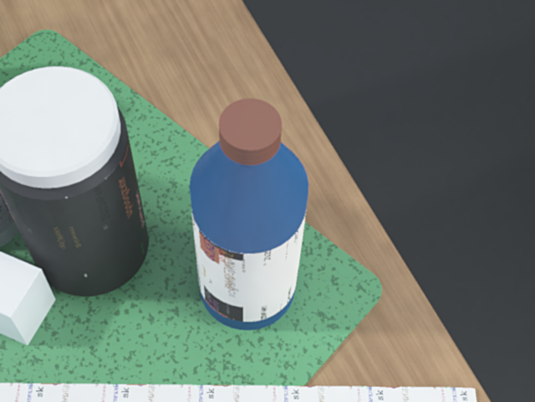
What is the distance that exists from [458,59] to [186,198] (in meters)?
0.964

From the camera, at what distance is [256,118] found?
1.330 feet

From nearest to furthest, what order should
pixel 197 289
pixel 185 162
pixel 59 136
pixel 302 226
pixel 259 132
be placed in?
pixel 259 132
pixel 59 136
pixel 302 226
pixel 197 289
pixel 185 162

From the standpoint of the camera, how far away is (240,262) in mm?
462

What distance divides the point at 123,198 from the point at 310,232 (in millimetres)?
154

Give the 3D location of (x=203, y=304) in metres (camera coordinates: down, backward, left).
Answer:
(0.067, -0.556, 0.042)

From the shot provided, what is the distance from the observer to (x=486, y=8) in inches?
59.33

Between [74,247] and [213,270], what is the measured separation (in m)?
0.081

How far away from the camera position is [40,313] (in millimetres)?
539

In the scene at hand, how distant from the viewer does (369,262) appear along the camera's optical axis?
57.8 cm

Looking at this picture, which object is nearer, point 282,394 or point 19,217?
point 19,217

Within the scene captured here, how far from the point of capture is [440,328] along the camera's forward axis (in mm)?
555

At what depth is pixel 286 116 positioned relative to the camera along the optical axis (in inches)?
25.06

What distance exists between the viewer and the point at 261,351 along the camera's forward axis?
54.1 cm

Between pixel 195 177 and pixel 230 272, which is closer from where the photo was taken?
pixel 195 177

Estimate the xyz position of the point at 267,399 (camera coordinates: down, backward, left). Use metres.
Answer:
(0.122, -0.525, 0.000)

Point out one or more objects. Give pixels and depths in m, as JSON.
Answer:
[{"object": "bottle", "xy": [248, 218], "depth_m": 0.430}]

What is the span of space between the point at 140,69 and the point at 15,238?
16.5 cm
